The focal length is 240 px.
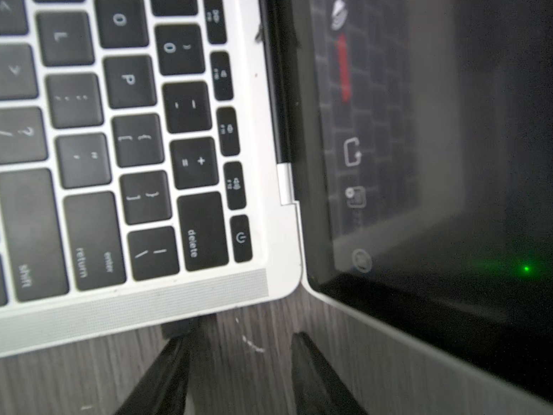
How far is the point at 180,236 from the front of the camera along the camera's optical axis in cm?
8.4

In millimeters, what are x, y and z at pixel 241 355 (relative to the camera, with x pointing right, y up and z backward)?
(-15, -58, -99)

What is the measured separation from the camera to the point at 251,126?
0.296ft

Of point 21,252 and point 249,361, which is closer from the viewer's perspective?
point 21,252

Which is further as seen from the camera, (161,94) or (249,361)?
(249,361)

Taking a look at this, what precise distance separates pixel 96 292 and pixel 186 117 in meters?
0.066

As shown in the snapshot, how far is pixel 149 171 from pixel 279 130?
0.165 ft

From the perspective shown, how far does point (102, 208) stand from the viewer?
75 mm

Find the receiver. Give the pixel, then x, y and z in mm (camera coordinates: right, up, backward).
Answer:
(179,326), at (-37, -42, -86)

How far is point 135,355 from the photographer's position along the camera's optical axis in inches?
3.35

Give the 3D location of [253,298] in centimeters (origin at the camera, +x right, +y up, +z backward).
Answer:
(-1.0, -3.4, -9.5)

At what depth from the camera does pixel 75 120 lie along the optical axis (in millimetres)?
71

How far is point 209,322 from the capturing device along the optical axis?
0.307 ft

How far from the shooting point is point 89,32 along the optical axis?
0.234 feet

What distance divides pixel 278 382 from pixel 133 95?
0.122m

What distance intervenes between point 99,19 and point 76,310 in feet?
0.307

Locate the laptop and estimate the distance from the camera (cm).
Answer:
[107, 312], 7.8 cm

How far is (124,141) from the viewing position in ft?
0.251
